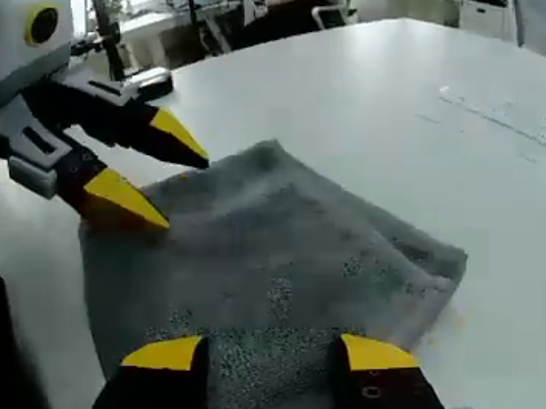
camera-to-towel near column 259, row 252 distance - 16.1 cm.
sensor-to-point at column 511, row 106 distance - 35.2 cm.
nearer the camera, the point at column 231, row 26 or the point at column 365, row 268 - The point at column 365, row 268.
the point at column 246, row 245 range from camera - 16.6 cm.
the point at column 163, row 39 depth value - 233.6 cm.
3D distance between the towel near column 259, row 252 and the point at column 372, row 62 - 48.4 cm.
